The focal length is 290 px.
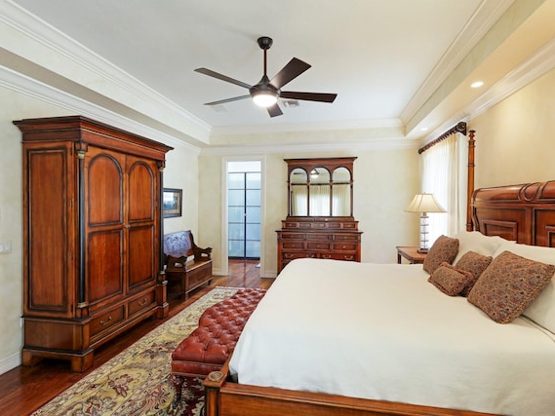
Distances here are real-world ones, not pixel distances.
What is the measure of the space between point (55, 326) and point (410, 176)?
518cm

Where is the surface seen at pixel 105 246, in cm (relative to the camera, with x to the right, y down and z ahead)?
(-164, 37, 281)

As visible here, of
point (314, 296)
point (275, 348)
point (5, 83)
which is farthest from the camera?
point (5, 83)

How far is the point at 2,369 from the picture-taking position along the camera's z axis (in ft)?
8.04

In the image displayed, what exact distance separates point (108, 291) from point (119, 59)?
7.40ft

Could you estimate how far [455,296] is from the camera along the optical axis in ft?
6.41

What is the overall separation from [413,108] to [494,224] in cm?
207

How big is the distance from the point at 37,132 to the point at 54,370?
204 cm

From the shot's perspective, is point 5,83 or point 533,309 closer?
point 533,309

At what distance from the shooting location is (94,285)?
105 inches

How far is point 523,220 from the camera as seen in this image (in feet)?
7.31

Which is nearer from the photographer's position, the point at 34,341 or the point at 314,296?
the point at 314,296

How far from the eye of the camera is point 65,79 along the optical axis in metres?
2.62

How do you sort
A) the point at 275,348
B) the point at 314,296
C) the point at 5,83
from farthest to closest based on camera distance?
1. the point at 5,83
2. the point at 314,296
3. the point at 275,348

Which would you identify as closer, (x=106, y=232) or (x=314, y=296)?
(x=314, y=296)

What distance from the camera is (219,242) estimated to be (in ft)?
19.0

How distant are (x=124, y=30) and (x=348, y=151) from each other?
386 centimetres

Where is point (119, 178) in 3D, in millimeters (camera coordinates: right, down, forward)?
(-1597, -297, 2983)

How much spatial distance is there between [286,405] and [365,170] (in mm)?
4380

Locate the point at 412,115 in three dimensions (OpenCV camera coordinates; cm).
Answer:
(198, -136, 422)

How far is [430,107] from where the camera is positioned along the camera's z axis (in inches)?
134

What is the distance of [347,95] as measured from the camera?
3773 mm

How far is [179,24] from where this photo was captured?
7.60 feet
